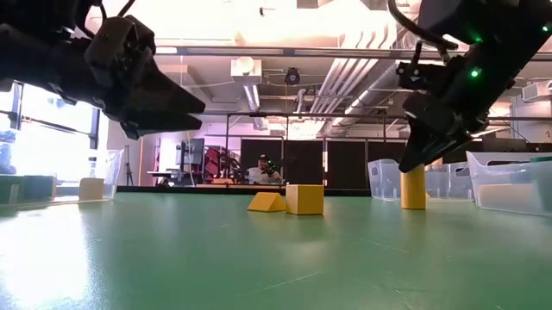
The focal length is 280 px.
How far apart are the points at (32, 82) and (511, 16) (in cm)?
46.8
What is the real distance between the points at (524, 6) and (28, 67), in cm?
48.2
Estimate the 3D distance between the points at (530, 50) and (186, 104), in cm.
35.4
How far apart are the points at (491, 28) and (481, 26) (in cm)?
1.1
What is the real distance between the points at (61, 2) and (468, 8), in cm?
38.6
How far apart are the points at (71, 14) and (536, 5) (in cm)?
47.0
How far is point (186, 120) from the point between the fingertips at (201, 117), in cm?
2.8
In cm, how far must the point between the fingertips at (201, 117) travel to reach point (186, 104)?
3.6
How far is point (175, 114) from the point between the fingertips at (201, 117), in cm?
4.1
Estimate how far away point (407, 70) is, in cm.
33.7
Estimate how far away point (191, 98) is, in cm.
30.4
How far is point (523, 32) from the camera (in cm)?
27.4
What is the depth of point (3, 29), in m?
0.267
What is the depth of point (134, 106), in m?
0.279
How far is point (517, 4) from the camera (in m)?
0.258
